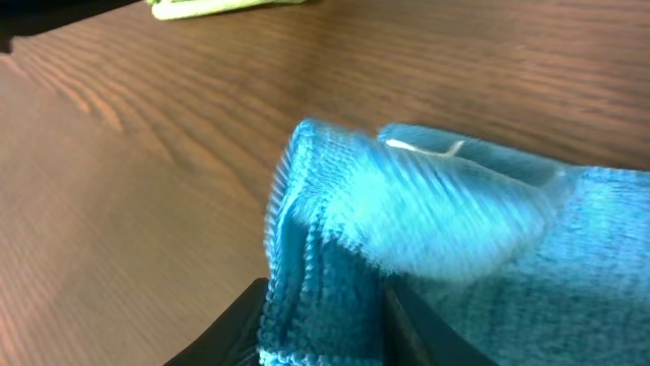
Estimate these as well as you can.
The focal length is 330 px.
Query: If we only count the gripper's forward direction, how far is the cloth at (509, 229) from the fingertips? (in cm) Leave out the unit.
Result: 2.8
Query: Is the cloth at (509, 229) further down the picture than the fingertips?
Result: no
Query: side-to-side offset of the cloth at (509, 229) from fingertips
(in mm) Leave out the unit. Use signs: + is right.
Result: 67
